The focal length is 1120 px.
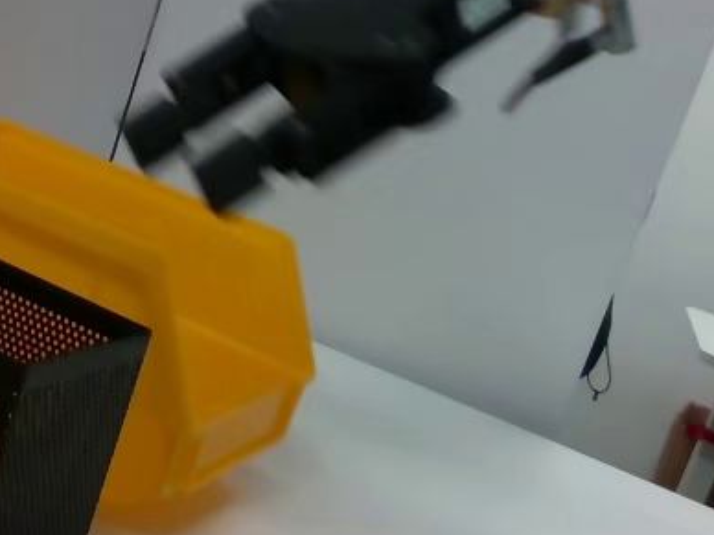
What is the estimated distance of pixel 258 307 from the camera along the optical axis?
55.6 cm

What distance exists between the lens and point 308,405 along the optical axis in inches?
28.06

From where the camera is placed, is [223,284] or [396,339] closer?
[223,284]

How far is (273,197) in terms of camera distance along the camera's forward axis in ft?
2.861

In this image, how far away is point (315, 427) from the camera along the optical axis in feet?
2.212

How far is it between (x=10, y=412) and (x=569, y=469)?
533 mm

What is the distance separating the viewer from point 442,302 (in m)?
0.861

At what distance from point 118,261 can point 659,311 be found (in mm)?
2450

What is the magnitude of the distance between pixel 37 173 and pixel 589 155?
0.414 m

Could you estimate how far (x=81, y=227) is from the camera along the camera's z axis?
1.426ft

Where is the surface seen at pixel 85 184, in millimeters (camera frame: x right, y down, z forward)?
(-143, -44, 580)

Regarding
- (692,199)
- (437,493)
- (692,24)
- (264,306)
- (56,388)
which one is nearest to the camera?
(56,388)

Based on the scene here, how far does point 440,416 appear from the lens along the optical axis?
788 mm

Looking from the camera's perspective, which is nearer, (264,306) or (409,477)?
(264,306)

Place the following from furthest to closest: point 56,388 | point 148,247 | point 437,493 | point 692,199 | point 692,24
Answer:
point 692,199 → point 692,24 → point 437,493 → point 148,247 → point 56,388

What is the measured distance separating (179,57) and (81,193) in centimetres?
31.2

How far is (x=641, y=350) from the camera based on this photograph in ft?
9.090

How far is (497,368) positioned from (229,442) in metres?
0.409

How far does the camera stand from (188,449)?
43.9cm

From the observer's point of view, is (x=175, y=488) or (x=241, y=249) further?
(x=241, y=249)

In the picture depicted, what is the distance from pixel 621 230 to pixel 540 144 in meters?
0.085

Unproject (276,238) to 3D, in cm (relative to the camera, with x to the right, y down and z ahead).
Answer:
(-3.9, -1.5, 55.2)

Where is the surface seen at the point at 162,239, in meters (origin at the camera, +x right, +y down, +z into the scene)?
(-0.099, -0.014, 0.568)
